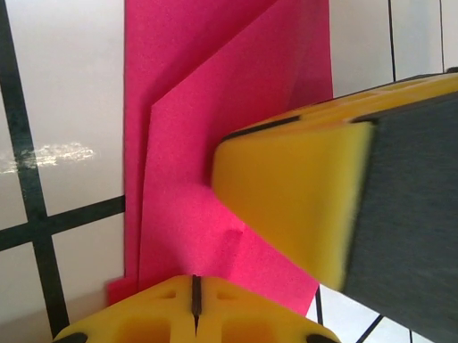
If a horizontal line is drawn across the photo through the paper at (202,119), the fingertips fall below it.
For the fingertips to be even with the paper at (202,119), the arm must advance 2.5 cm.
